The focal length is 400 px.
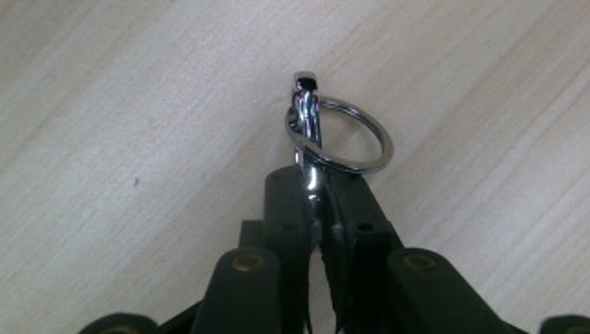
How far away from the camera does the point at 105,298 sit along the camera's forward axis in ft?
0.372

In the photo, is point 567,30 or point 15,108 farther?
point 567,30

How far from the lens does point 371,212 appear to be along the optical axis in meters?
0.083

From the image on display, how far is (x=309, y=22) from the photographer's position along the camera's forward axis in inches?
4.69

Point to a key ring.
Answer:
(340, 135)

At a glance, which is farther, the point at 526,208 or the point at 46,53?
the point at 526,208

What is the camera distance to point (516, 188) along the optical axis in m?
0.129

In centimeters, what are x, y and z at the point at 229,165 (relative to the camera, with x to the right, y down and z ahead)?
(-2.0, -0.1, 11.7)

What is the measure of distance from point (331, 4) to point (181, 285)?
95mm

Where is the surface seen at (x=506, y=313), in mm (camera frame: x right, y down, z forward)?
(68, 47, 130)

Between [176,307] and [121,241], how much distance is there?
2.6 centimetres

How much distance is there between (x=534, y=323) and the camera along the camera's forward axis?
0.432ft

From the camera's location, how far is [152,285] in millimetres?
115

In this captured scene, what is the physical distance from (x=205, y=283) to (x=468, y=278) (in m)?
0.083

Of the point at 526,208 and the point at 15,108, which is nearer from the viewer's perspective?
the point at 15,108

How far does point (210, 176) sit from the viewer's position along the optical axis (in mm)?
117

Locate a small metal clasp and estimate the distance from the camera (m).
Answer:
(307, 128), 0.107 m

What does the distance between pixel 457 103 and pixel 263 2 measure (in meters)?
0.067

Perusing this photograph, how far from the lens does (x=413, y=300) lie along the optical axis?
6.4 centimetres
